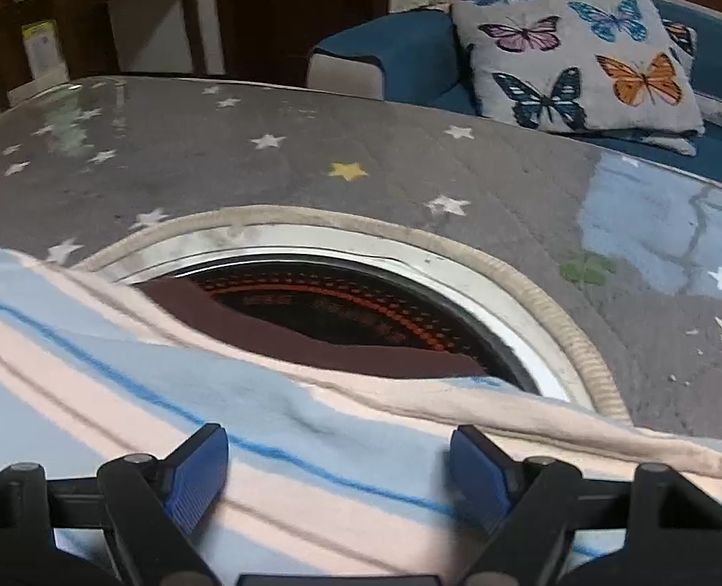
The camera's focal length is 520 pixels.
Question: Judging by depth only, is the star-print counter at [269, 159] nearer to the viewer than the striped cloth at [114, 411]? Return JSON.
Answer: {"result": false}

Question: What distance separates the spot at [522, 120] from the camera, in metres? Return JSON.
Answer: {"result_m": 1.149}

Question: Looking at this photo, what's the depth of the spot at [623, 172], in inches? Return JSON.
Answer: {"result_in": 13.2}

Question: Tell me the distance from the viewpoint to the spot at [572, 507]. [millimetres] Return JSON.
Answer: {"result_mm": 77}

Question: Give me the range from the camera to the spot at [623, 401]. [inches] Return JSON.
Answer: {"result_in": 7.3}

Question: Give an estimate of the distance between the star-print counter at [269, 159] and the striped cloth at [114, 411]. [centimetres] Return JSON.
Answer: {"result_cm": 22.0}

